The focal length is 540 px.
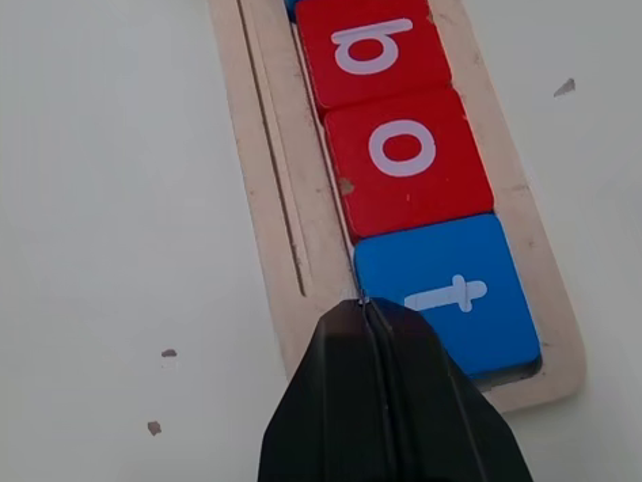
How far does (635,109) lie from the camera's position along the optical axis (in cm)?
12.3

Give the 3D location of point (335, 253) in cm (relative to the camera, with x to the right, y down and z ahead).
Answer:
(0.3, 0.3, 10.8)

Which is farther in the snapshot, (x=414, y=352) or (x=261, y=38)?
(x=261, y=38)

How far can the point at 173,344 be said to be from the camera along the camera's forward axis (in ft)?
0.360

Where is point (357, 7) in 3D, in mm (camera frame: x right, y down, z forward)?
(8, -51, 119)

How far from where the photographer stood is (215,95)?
12.7cm

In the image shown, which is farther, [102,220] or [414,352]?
[102,220]

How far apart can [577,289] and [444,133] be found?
0.042 m

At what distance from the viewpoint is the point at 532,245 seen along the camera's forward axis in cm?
10.8

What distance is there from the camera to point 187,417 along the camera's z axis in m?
0.105

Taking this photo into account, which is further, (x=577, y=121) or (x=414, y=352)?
(x=577, y=121)

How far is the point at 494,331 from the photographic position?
3.84 inches

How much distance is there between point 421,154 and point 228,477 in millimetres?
74

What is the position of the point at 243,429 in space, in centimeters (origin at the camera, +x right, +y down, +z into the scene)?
(-1.5, 3.7, 10.4)

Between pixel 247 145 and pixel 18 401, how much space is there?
0.235 ft

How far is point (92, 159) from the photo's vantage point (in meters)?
0.123

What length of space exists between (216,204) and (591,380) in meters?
0.085

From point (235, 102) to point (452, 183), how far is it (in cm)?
5.1

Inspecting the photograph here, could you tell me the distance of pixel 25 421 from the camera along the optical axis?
106 mm

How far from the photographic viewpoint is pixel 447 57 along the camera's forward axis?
119 mm
